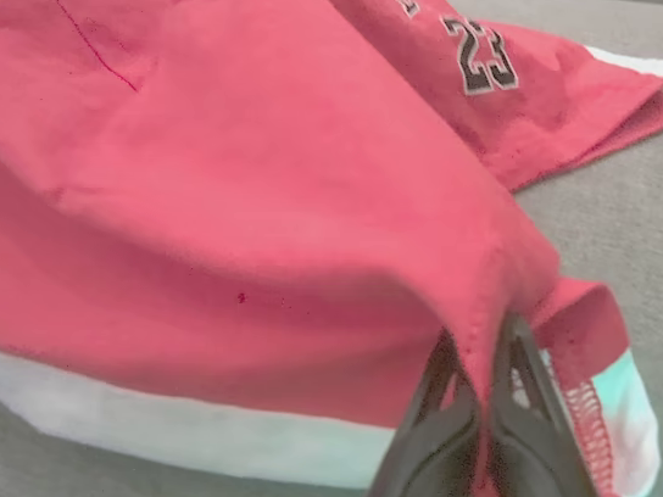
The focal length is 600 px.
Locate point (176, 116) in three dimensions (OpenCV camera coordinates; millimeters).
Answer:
(-42, -37, 187)

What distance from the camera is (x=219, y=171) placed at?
0.543ft

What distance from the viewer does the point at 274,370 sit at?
5.77 inches

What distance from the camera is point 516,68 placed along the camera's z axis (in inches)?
9.27

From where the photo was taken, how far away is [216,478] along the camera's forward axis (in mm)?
176

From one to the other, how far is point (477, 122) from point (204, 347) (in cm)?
13.2

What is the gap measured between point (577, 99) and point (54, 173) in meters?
0.19

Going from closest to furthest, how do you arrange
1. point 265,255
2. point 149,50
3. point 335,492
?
point 265,255 < point 335,492 < point 149,50

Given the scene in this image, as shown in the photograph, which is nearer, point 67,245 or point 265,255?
point 265,255

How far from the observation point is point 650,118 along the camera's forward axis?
0.23m

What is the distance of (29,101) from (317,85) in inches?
3.95

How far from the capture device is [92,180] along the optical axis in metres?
0.18

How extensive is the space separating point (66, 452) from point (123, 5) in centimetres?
14.9

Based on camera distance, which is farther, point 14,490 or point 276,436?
point 14,490

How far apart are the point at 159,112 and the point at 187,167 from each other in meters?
0.03

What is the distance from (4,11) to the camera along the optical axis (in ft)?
0.77

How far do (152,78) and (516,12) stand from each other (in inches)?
8.48

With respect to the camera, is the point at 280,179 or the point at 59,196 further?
the point at 59,196

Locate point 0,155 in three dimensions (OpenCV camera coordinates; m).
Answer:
(-0.090, -0.025, 0.193)

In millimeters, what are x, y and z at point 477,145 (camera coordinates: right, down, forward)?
(55, -39, 225)

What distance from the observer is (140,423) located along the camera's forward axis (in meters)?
0.16

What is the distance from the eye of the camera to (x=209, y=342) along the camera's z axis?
0.513ft

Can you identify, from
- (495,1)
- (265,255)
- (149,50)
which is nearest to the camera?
(265,255)
